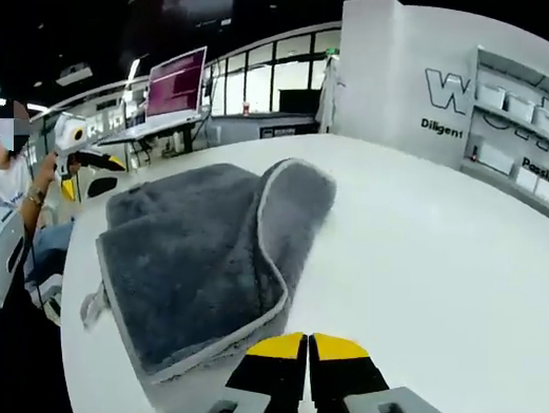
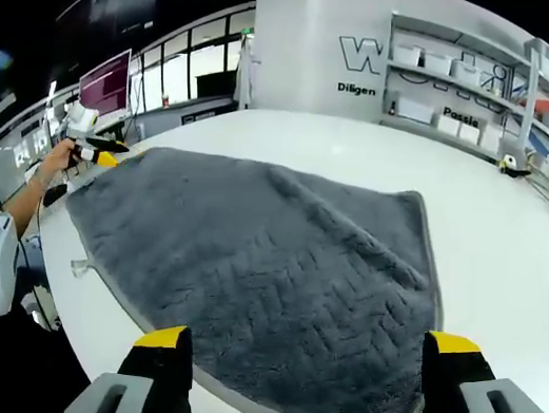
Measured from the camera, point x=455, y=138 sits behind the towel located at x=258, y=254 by 55 inches.
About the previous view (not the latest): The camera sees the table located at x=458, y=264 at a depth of 8 inches.
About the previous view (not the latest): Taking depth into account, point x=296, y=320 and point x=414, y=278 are 6 inches apart.
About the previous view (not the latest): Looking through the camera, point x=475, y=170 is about 60 inches away.
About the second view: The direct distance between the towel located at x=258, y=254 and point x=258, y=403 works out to 6 inches.
